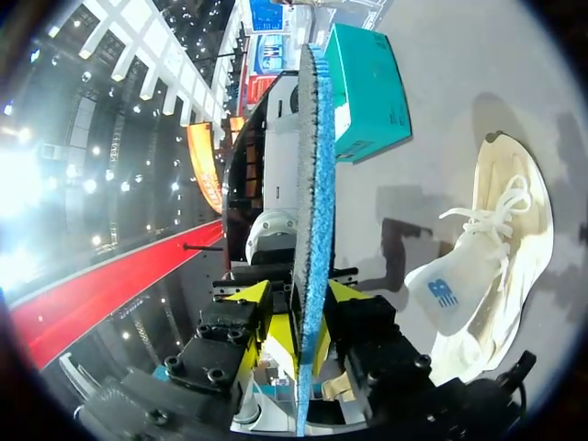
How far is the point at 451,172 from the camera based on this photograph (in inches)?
9.10

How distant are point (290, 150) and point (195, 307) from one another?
6558mm

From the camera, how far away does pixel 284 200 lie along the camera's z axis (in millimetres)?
2576

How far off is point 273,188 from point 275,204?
0.21m

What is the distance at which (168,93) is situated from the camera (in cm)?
439.1

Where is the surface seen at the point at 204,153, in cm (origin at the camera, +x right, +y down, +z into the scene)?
(-303.7, -188.0, 561.2)

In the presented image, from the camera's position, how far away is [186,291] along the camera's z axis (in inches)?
224.57

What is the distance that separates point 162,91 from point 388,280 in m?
7.04

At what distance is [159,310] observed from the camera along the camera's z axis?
431.3cm

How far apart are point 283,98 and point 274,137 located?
63.1cm

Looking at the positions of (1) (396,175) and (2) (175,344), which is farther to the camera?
(2) (175,344)

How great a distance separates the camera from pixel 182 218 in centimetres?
564.6

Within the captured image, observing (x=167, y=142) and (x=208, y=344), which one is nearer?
(x=208, y=344)

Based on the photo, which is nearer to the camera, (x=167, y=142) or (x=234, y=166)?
(x=234, y=166)

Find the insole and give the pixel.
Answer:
(312, 166)

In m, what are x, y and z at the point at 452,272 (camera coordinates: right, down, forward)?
(0.111, 0.044, 0.102)

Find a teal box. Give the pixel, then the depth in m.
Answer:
[363,86], 0.306 m

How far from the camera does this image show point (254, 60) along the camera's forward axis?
494.6cm

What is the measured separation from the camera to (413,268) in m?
0.34

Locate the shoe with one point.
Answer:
(496,248)
